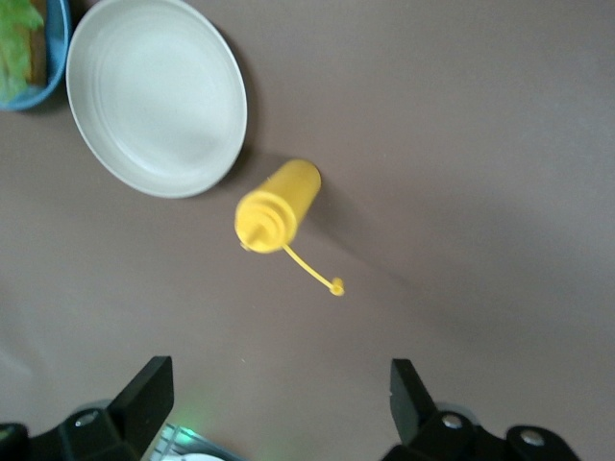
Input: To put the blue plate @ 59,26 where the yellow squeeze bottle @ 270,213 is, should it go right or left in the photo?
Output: Right.
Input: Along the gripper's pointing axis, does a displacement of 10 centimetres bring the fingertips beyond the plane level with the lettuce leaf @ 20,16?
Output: No.
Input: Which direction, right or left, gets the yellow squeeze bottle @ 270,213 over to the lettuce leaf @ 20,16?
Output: Left.
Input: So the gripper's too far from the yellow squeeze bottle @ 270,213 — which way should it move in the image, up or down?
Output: Up.
